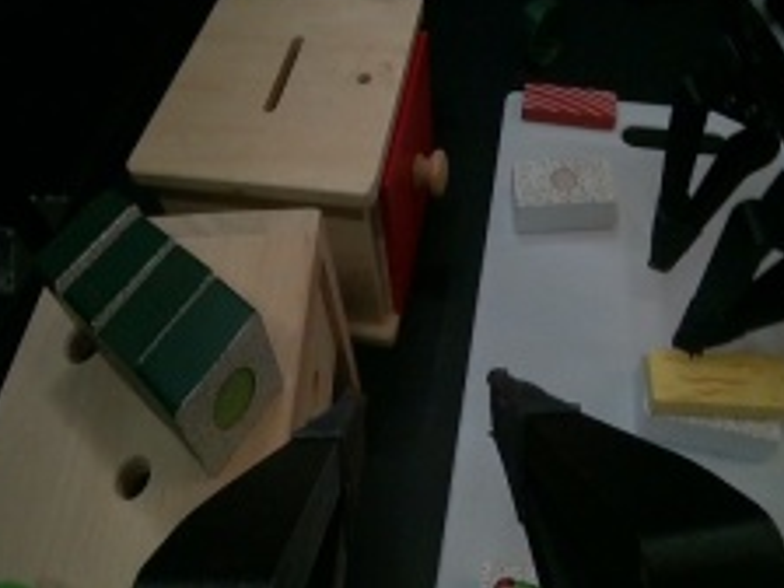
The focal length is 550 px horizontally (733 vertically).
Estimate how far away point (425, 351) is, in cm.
35.3
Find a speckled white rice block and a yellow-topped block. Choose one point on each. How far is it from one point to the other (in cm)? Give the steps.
Speckled white rice block: at (572, 190), depth ≈ 37.9 cm
Yellow-topped block: at (715, 386), depth ≈ 29.0 cm
Gap in the image plane ≈ 10.7 cm
Depth gap = 37.9 - 29.0 = 8.9 cm
Straight-line distance = sqrt(gap in the image plane^2 + depth gap^2) = sqrt(10.7^2 + 8.9^2) = 13.9 cm
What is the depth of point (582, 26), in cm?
48.3
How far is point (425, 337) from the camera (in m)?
0.358
